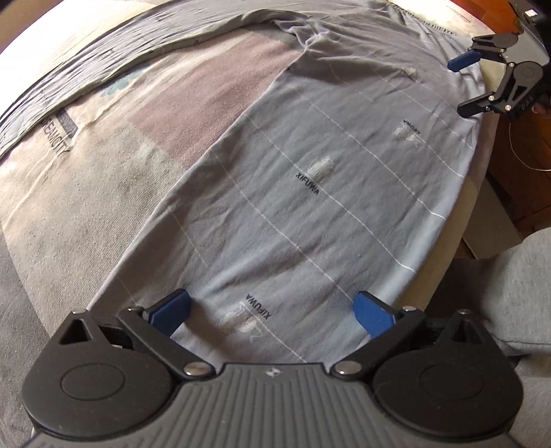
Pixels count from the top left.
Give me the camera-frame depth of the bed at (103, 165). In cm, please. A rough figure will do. 17
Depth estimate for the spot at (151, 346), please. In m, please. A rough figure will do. 0.07
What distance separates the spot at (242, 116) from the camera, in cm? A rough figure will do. 18
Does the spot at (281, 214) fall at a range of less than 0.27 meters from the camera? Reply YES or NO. YES.
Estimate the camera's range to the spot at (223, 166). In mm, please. 168
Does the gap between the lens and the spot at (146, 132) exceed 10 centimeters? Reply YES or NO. YES.
